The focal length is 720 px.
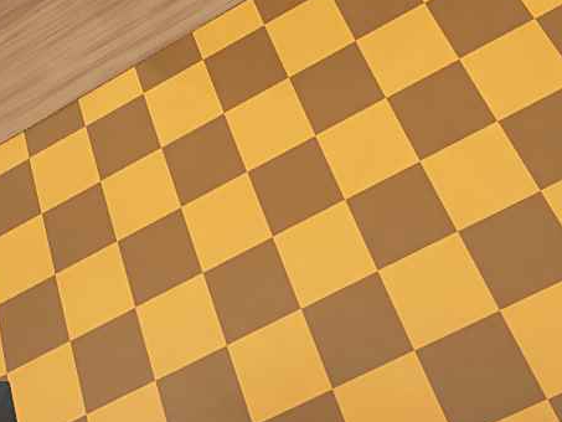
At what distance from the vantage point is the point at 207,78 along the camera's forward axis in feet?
0.640

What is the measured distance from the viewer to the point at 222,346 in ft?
0.544

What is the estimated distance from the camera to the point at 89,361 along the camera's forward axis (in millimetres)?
177

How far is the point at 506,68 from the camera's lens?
165 mm

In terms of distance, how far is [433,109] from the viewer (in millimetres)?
168

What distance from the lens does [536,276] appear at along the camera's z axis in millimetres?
147

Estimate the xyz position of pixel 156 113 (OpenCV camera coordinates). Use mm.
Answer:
(-34, -26, 197)

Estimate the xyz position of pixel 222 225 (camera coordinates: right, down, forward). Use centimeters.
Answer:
(-1.4, 0.3, 17.7)

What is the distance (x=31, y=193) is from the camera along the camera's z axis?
7.99 inches

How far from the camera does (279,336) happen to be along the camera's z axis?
162mm

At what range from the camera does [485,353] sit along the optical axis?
0.145 meters

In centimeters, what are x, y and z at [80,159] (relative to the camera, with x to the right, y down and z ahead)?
(-5.6, -1.4, 20.1)
